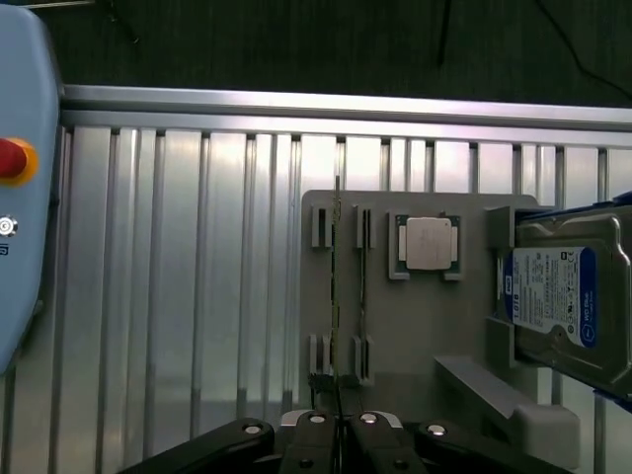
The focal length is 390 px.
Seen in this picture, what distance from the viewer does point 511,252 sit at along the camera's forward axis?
310 mm

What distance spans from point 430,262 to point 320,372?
0.128 m

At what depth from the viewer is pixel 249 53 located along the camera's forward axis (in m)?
1.182

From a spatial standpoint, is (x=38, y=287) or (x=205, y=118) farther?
(x=205, y=118)

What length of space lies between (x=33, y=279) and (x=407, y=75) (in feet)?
3.843

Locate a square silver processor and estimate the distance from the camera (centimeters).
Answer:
(427, 243), 32.3 centimeters

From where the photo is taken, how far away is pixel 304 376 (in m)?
0.331

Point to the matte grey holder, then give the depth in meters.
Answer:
[425, 337], 0.334 meters

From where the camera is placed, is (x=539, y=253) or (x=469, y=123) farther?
(x=469, y=123)

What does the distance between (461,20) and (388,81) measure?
31.7 centimetres

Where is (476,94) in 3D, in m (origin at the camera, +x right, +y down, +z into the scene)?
(0.506, -0.462, 1.211)

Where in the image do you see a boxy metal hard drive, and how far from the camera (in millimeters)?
(563,296), 246 millimeters

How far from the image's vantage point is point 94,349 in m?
0.330

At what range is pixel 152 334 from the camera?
0.332 m

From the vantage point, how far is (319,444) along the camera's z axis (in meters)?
0.092

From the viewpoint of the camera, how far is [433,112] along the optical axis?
348 mm

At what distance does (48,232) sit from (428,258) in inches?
12.72

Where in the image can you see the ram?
(337, 296)

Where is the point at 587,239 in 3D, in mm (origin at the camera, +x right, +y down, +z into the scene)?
(161, -1, 227)

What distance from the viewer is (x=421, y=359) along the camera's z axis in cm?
33.3

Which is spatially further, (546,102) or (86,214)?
(546,102)
